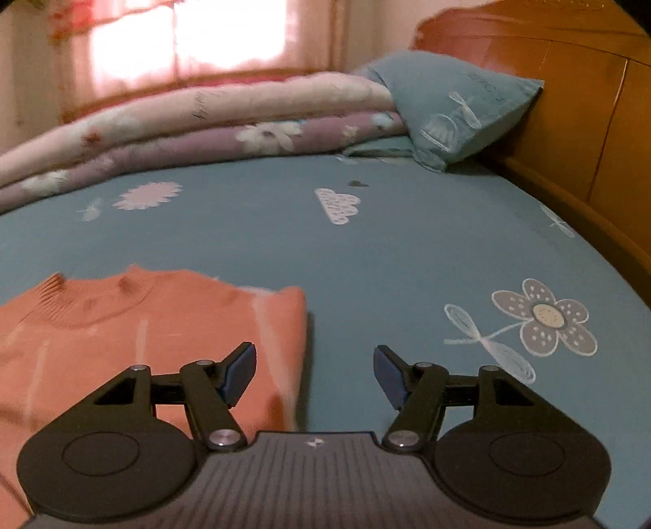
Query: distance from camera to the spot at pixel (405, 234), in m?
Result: Its depth is about 0.421 metres.
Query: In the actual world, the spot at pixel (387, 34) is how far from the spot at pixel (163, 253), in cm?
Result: approx 203.6 centimetres
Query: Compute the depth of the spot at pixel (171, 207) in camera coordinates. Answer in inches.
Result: Maybe 19.4 inches.
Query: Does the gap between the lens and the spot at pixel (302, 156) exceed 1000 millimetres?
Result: no
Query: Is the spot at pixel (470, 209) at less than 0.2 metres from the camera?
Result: no
